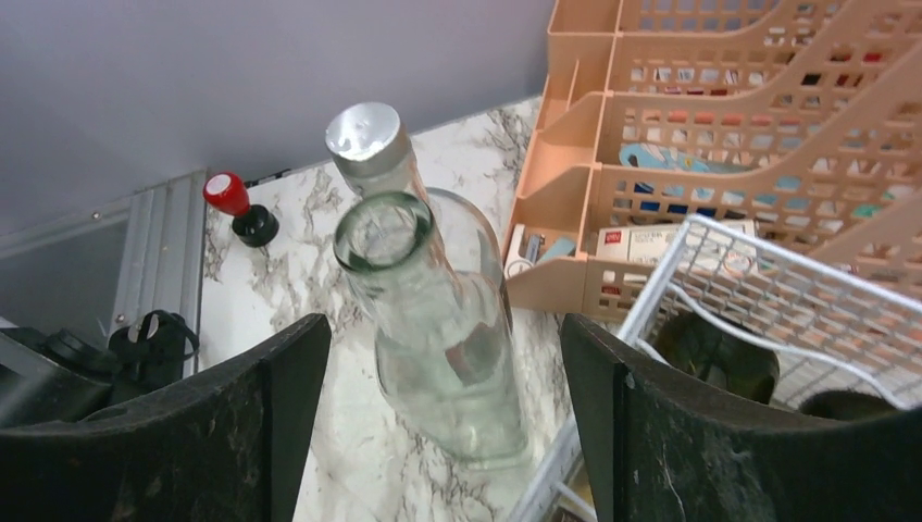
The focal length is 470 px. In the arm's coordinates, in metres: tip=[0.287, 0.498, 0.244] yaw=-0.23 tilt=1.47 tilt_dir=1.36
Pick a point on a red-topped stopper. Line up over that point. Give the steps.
Red-topped stopper: pixel (225, 195)
Where the gripper would land: (497, 458)
Error right in the image ≈ -0.234 m
Error up in the image ≈ 0.222 m
Image right, in the arm's axes = (cos(yaw), sin(yaw)) = (cos(-0.23), sin(-0.23)) = (0.974, -0.228)
Image up, in the arm's axes = (-sin(yaw), cos(yaw)) = (0.228, 0.974)
Move = error right · image right + error up · image up = -0.234 · (0.974, -0.228) + 0.222 · (0.228, 0.974) = (-0.177, 0.270) m
Goal = tip + move = (0.287, 0.498) + (-0.177, 0.270) = (0.110, 0.768) m
Distance to move = √((-0.177)² + 0.270²) = 0.323 m
Lined up before moving (within 0.02 m)? 0.323 ≥ 0.02, so no
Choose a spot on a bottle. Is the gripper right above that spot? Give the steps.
Bottle: pixel (431, 301)
Where the gripper would land: (497, 458)
Error right in the image ≈ -0.005 m
Error up in the image ≈ 0.006 m
Image right, in the arm's axes = (cos(yaw), sin(yaw)) = (cos(-0.23), sin(-0.23)) = (0.974, -0.228)
Image up, in the arm's axes = (-sin(yaw), cos(yaw)) = (0.228, 0.974)
Move = error right · image right + error up · image up = -0.005 · (0.974, -0.228) + 0.006 · (0.228, 0.974) = (-0.004, 0.007) m
Goal = tip + move = (0.287, 0.498) + (-0.004, 0.007) = (0.283, 0.505) m
Distance to move = √((-0.004)² + 0.007²) = 0.008 m
Lined up (within 0.02 m)? 0.008 < 0.02, so yes
